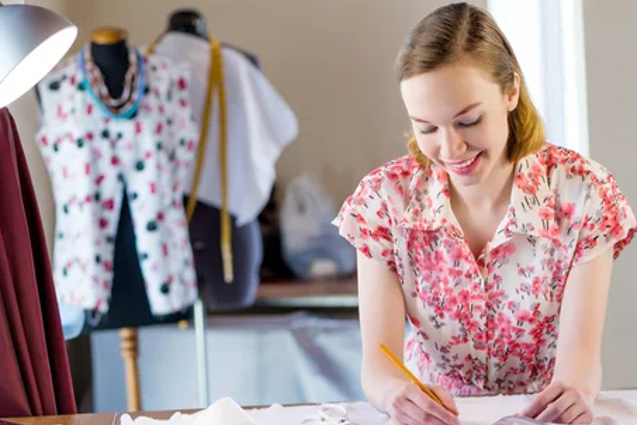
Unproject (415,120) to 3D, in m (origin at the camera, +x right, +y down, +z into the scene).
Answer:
(0.14, -0.14, 1.61)

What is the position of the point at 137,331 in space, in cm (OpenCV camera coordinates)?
(-63, 42, 385)

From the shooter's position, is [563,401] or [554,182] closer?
[563,401]

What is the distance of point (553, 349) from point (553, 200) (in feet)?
0.88

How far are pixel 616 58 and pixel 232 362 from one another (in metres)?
2.25

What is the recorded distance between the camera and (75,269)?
3382 mm

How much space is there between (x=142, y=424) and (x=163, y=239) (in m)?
1.92

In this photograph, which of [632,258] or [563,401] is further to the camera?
[632,258]

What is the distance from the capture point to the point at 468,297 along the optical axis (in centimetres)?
176

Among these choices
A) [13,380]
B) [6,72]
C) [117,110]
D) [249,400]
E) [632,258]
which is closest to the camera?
[6,72]

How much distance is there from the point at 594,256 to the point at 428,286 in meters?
0.27

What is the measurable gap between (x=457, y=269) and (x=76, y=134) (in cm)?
191

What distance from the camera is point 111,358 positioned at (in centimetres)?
437

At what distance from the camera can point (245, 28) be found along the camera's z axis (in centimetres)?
493

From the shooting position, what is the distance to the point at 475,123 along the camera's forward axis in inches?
62.9

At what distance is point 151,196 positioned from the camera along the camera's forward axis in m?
3.40

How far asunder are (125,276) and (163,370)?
3.11 ft

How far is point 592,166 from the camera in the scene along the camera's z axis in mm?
1768

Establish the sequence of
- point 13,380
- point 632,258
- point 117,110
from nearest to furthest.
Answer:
1. point 13,380
2. point 632,258
3. point 117,110

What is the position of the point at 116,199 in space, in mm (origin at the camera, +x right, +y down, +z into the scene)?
(-630, -42, 3421)

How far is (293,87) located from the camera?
4.95m

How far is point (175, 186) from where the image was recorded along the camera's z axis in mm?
3495

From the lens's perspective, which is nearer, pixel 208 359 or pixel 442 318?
pixel 442 318
